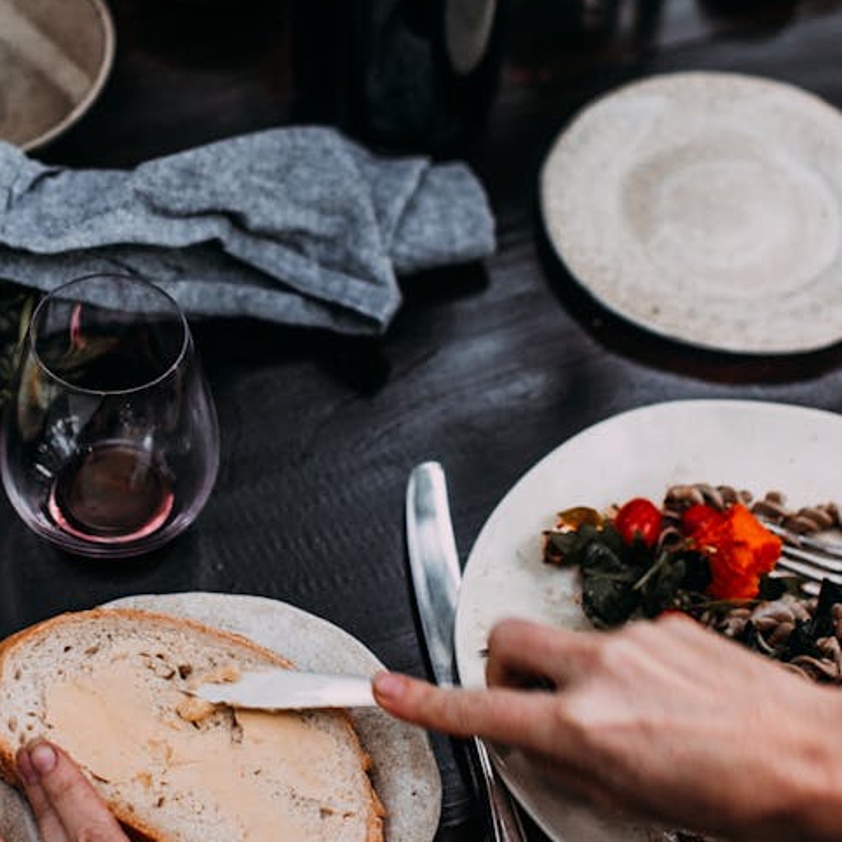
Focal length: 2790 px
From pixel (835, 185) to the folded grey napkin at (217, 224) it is 310 mm.
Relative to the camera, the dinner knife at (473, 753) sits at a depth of 1097 mm.
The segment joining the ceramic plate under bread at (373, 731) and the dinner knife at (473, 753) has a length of 39 mm.
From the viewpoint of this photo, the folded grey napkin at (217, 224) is 1251 mm away.
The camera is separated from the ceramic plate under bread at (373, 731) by 1100 mm.
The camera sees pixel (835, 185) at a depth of 1338 mm.
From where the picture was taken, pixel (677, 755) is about 1006 mm away.
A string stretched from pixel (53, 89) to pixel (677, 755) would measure 477 mm.
